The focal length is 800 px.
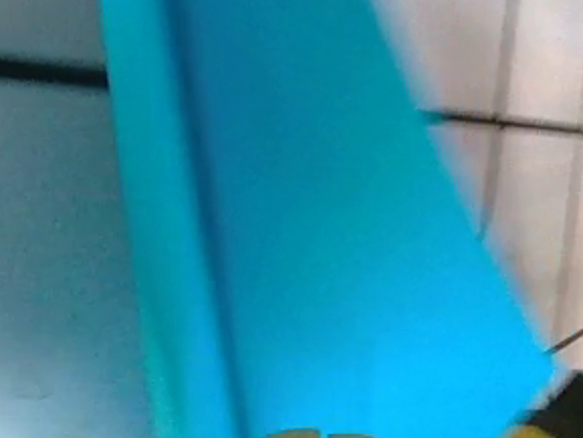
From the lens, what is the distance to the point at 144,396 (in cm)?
15.2

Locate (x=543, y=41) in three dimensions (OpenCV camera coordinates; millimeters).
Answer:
(96, -67, 297)

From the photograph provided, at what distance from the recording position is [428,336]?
12.0 centimetres

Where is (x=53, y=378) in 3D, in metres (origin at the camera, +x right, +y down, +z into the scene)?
(-0.039, 0.026, 0.134)

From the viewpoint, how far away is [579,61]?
13.21 inches

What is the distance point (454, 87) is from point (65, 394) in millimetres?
153

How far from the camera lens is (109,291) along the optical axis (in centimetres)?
14.1

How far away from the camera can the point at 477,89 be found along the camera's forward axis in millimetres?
254

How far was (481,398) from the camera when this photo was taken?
0.406ft

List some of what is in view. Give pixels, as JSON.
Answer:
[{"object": "paper", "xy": [273, 156]}]

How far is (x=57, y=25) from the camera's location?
12.3 cm

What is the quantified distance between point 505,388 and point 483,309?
1.4 centimetres

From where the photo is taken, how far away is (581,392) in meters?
0.21
